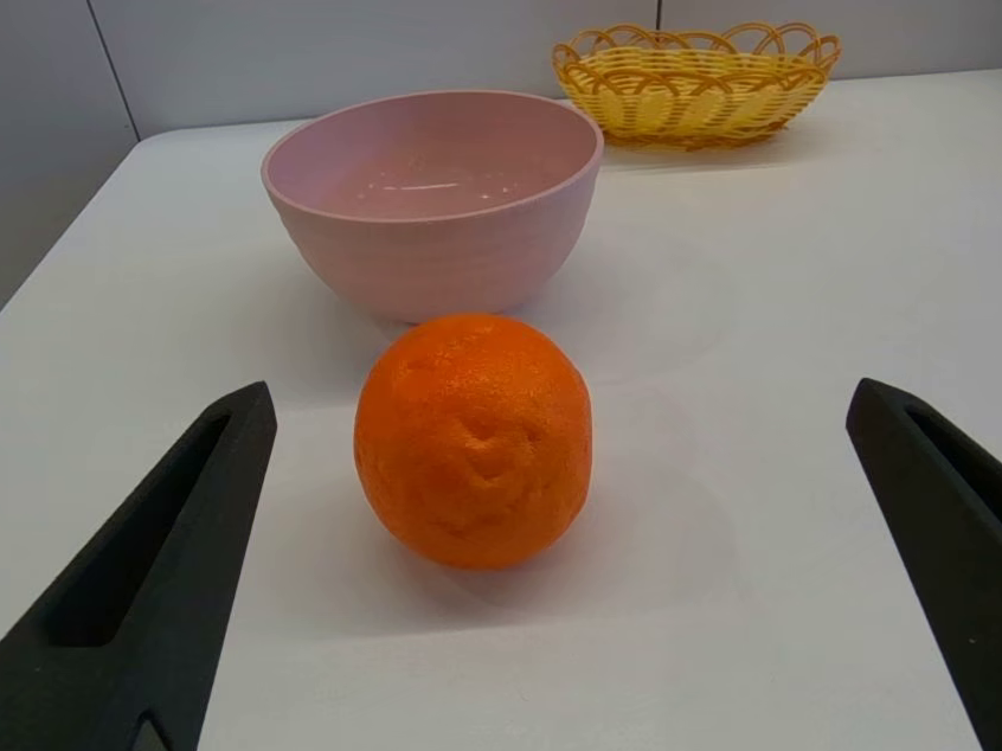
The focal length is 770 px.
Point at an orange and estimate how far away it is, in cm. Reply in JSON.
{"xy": [473, 440], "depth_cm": 20.8}
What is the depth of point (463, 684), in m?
0.222
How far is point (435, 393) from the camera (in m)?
0.211
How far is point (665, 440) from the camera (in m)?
0.294
